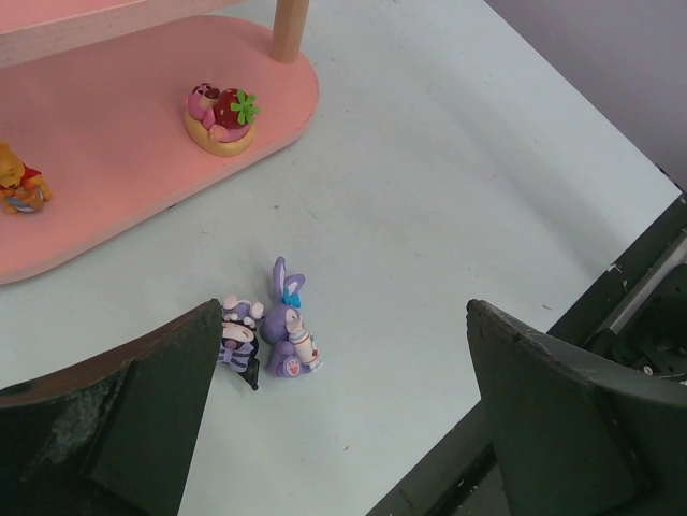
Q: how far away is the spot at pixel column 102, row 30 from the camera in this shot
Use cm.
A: 19.6 cm
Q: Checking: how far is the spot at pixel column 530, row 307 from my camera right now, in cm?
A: 42.2 cm
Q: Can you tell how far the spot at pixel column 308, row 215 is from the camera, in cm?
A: 39.6 cm
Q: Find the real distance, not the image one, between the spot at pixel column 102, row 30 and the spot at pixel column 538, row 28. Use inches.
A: 28.5 in
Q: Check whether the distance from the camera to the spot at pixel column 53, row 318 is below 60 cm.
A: yes
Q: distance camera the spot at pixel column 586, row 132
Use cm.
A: 58.7 cm
